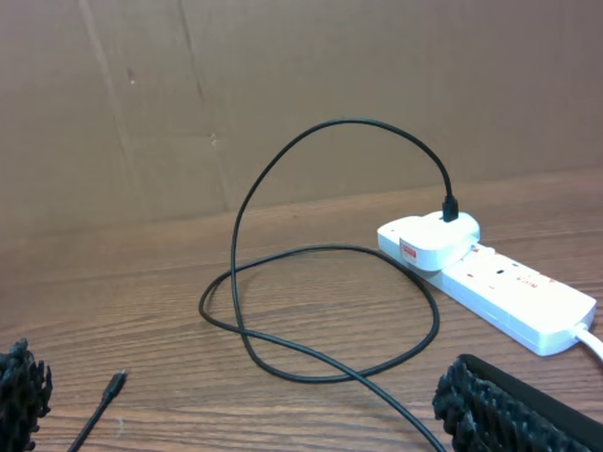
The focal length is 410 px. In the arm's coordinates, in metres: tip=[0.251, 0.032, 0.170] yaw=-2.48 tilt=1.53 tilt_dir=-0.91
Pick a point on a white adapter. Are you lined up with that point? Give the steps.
White adapter: pixel (426, 239)
Where the gripper would land if lowered vertically: below the image
Error right in the image ≈ 0.135 m
Error up in the image ≈ 0.259 m
Image right, in the arm's axes = (cos(yaw), sin(yaw)) = (cos(-2.48), sin(-2.48)) = (-0.789, -0.614)
Image up, in the arm's axes = (-sin(yaw), cos(yaw)) = (0.614, -0.789)
Move = error right × image right + error up × image up = 0.135 × (-0.789, -0.614) + 0.259 × (0.614, -0.789) = (0.053, -0.287) m
New position = tip + move = (0.251, 0.032) + (0.053, -0.287) = (0.304, -0.255) m
Distance to move = √(0.053² + (-0.287)²) = 0.292 m
Lined up (within 0.02 m)? 0.292 ≥ 0.02, so no
